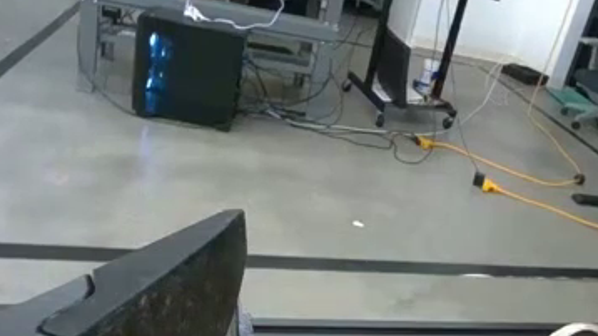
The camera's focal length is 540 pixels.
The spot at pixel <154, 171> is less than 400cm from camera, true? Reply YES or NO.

YES

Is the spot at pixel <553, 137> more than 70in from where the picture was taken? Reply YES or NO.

YES

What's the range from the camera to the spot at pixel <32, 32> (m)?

3.434m

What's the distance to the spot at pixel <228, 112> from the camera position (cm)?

267.9cm

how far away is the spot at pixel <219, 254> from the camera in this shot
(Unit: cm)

9.8cm

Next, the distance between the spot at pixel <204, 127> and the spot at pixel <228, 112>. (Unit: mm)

133mm

